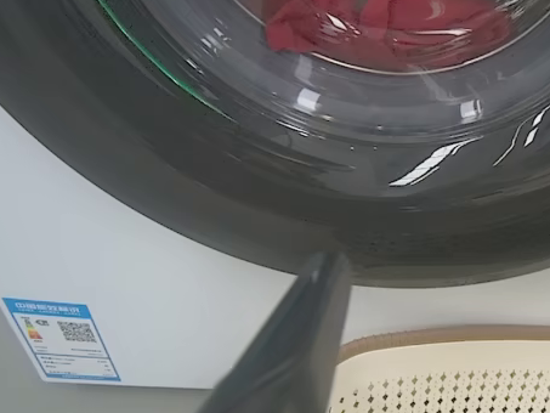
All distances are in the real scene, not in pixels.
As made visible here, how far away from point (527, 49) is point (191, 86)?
0.213 m

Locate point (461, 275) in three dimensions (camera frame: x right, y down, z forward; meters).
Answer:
(0.122, 0.048, 0.387)

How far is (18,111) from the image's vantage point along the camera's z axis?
39.2cm

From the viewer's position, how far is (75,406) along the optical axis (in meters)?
0.641

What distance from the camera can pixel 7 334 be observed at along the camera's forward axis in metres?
0.712

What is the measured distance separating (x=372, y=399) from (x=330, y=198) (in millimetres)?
215

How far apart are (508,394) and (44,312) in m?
0.401

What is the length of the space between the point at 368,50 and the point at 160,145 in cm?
15.4

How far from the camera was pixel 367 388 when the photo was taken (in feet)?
1.653

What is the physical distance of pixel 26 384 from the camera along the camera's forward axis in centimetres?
66.6

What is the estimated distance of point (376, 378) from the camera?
0.500 meters

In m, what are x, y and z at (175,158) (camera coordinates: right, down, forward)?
(-0.057, -0.029, 0.391)

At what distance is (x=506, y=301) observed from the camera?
1.517 ft

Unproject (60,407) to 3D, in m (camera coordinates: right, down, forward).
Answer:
(-0.190, 0.186, 0.642)

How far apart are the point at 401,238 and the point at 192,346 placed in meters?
0.258

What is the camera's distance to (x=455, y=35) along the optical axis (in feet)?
1.304

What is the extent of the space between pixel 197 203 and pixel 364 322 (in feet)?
0.609

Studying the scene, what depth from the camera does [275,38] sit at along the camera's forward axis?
1.455ft
